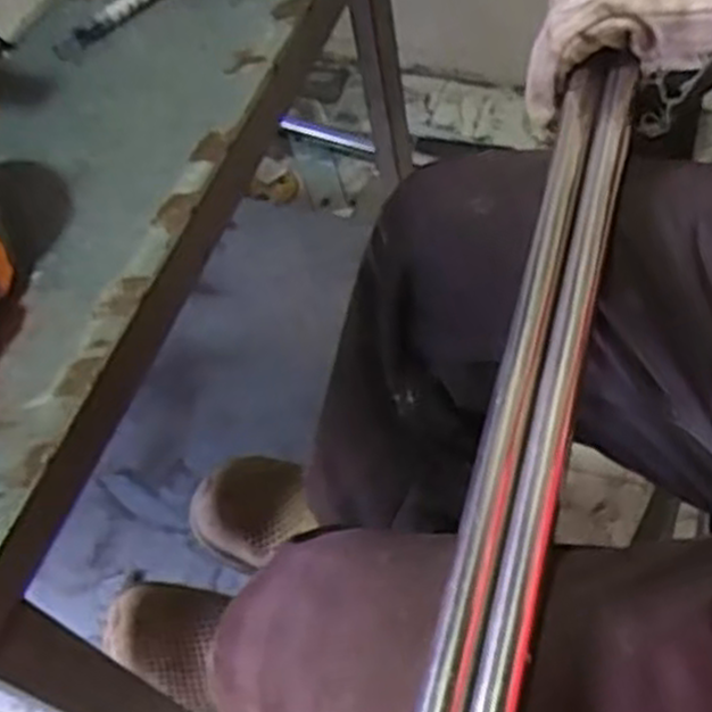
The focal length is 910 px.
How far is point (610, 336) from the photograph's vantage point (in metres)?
0.444

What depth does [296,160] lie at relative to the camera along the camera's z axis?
4.429 ft

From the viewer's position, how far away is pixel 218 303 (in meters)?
1.026

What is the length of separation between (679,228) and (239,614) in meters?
0.274

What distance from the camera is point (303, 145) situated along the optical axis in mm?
1364

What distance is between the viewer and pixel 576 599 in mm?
355

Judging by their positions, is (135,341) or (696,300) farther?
(135,341)

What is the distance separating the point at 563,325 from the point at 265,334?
627mm

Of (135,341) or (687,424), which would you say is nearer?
(687,424)

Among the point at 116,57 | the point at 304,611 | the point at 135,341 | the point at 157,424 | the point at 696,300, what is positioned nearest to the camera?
the point at 304,611

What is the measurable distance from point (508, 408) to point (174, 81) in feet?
1.229

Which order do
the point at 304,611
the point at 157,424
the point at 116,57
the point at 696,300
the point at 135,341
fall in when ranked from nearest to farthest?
the point at 304,611 → the point at 696,300 → the point at 135,341 → the point at 116,57 → the point at 157,424

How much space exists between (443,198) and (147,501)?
0.552 meters

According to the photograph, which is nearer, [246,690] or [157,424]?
[246,690]

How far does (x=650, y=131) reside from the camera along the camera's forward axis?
19.95 inches

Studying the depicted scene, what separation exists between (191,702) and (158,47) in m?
0.501

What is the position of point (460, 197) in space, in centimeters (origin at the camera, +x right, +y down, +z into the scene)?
(5.4, -8.2, 47.3)

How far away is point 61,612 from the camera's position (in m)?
0.850

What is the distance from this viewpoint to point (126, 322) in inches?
20.73

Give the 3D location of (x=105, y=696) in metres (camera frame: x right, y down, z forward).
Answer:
(-0.151, 0.208, 0.569)

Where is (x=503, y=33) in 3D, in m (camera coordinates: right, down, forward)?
(0.238, -0.517, 1.470)

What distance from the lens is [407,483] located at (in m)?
0.609

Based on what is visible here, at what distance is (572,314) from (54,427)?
0.898 ft
